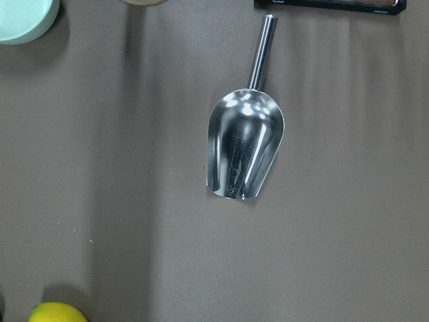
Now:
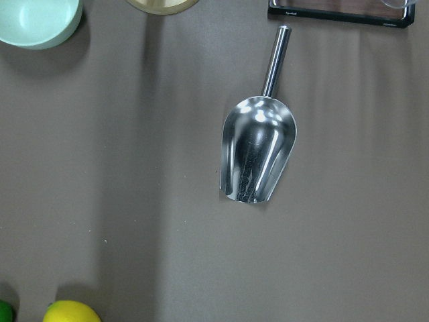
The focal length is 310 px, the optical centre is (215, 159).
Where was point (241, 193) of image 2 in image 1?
[229, 189]
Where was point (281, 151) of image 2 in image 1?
[269, 146]
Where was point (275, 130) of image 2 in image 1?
[263, 124]
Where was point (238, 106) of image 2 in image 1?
[224, 99]
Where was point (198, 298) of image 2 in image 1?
[187, 296]
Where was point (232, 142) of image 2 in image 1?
[218, 137]
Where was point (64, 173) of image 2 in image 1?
[46, 172]
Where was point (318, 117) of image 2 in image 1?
[308, 110]
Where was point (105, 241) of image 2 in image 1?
[91, 241]
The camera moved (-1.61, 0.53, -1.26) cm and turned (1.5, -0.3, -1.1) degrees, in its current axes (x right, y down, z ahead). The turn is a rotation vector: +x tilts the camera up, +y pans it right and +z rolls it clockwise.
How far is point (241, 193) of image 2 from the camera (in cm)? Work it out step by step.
Match in image 1: (229, 189)
Lens distortion: small
Without the rotation = (229, 189) rotated by (-1.5, 0.3, 1.1) degrees = (230, 198)
Disparity in x = 230 - 241 = -11 px
Pixels from centre = 230 - 215 = 15 px
Depth = (focal length × move right - pixels from centre × move ahead) / disparity = (310 × (-1.61) - 15 × (-1.26)) / (-11) = (-499.1 - (-18.9)) / (-11) = -480.2 / (-11) = 43.7 cm
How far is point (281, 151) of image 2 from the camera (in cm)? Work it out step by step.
Match in image 1: (269, 146)
Lens distortion: small
Without the rotation = (269, 146) rotated by (-1.5, 0.3, 1.1) degrees = (271, 155)
Disparity in x = 271 - 281 = -10 px
Pixels from centre = 271 - 215 = 56 px
Depth = (focal length × move right - pixels from centre × move ahead) / disparity = (310 × (-1.61) - 56 × (-1.26)) / (-10) = (-499.1 - (-70.56)) / (-10) = -428.54 / (-10) = 42.9 cm
